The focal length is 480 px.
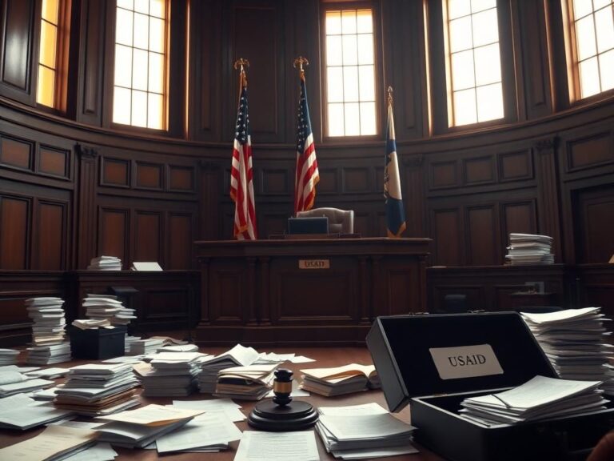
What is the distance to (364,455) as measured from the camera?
1538 mm

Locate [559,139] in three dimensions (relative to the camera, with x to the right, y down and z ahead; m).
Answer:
(3.27, -1.18, 6.25)

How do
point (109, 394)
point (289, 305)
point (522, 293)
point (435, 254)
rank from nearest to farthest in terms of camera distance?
1. point (109, 394)
2. point (289, 305)
3. point (522, 293)
4. point (435, 254)

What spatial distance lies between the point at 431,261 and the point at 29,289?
5235 millimetres

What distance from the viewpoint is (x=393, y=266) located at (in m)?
4.68

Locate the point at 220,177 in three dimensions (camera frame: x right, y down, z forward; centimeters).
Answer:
(-131, -80, 729)

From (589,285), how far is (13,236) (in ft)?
21.9

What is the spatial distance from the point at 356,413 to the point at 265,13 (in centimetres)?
711

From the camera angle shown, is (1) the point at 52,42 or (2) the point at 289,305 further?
(1) the point at 52,42

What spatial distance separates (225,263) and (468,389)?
10.9 feet

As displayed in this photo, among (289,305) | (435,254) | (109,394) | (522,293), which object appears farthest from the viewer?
(435,254)

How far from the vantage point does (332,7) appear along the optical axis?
25.5ft

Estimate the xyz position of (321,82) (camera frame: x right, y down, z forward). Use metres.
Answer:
(0.23, -2.33, 7.59)

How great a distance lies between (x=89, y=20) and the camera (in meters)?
6.53

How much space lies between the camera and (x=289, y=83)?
7.54m

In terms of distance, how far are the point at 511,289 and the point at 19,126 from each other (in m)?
6.19

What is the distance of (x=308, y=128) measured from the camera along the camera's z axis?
6629 mm

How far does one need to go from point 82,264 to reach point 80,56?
276 centimetres

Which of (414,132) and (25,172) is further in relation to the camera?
(414,132)

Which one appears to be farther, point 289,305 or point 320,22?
point 320,22

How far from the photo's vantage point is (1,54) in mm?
5434

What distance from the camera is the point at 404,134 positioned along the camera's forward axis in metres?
7.41

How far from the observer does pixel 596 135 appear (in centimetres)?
585
